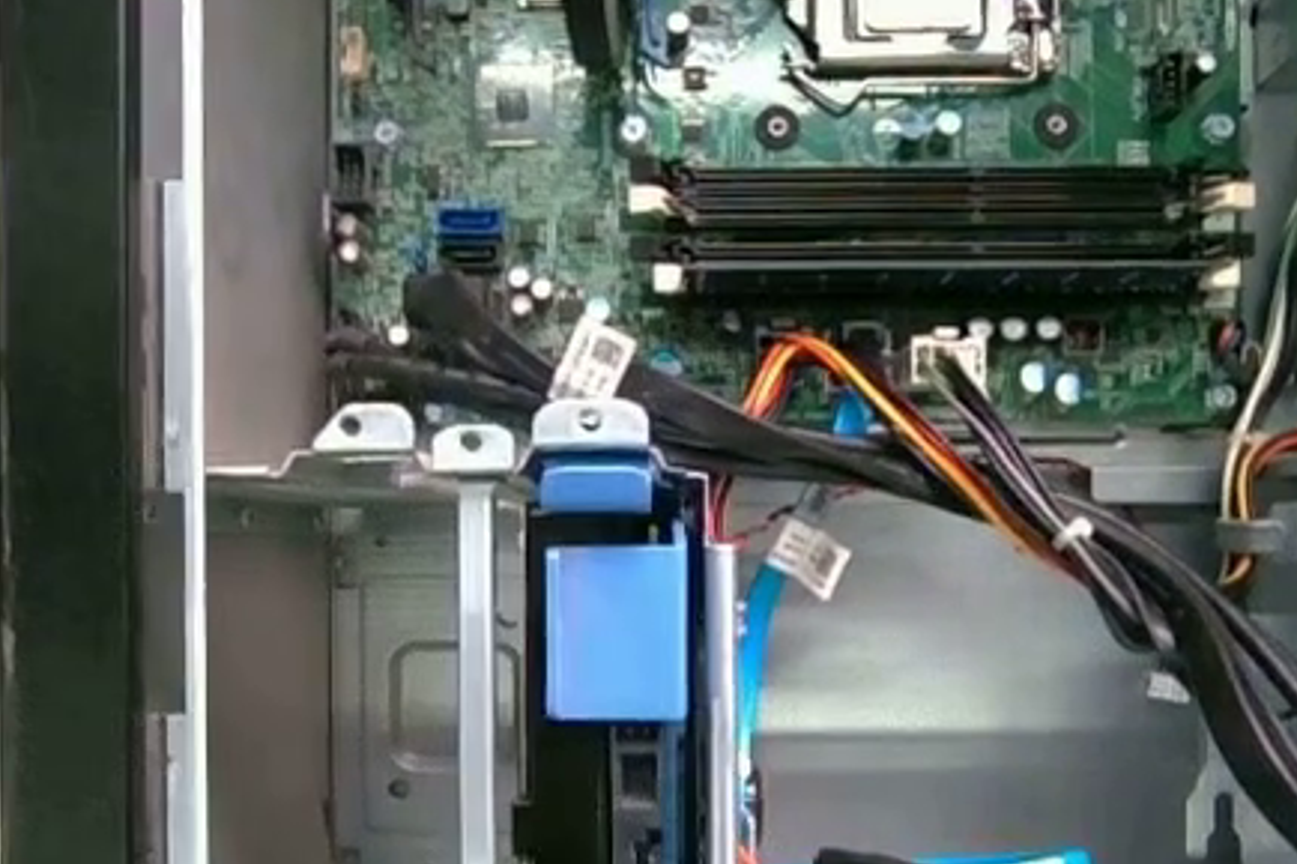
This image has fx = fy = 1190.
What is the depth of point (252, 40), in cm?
25.3
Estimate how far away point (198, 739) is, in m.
0.170
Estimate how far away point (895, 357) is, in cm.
30.5
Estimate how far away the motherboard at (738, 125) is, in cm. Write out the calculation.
Actual span ~ 24.4 cm
Edges: (336, 125), (1241, 125)
Span in the image = 1241 - 336 = 905 px
Distance from the camera = focal length * actual span / span in the image = 1190 * 24.4 / 905 = 32.1 cm
